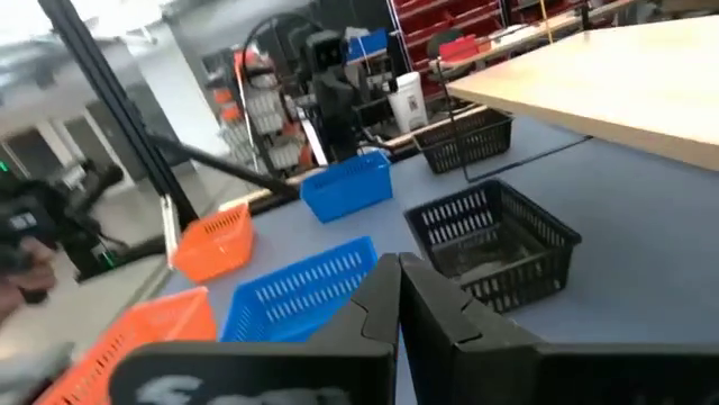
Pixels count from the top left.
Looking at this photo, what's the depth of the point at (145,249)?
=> 74.6 cm
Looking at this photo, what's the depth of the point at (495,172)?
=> 51.8 cm
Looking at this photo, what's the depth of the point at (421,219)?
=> 40.3 cm
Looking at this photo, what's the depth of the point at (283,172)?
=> 257.9 cm
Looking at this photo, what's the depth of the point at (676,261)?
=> 26.7 cm
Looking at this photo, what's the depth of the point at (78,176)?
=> 80.8 cm
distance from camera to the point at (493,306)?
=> 28.2 cm
